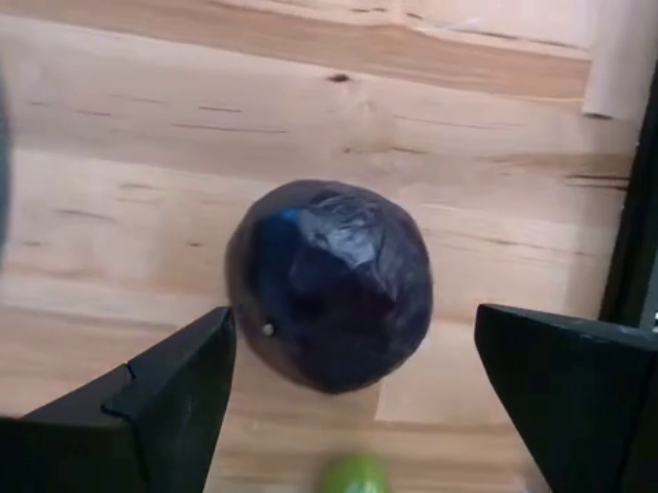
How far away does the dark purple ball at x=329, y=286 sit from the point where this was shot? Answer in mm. 115 mm.
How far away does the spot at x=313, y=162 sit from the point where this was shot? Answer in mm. 167 mm.
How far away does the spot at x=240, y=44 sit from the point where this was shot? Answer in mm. 158 mm.
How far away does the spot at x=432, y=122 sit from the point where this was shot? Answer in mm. 171 mm.
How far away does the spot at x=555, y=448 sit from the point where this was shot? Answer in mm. 79 mm.
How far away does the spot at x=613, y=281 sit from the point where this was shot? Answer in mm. 186 mm.
